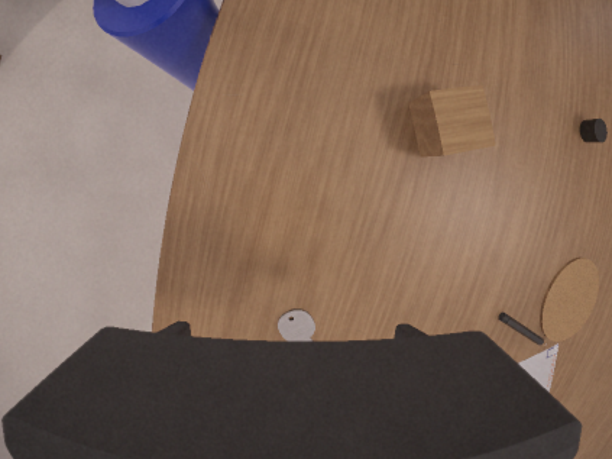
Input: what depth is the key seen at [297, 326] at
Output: 9.6 inches
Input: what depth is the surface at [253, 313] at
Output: 9.6 inches
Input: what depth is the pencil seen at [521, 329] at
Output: 9.8 inches
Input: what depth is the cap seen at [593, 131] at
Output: 8.0 inches
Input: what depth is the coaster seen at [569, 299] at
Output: 9.8 inches
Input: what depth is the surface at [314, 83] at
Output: 8.4 inches
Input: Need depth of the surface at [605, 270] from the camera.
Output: 9.8 inches
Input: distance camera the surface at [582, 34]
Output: 8.0 inches
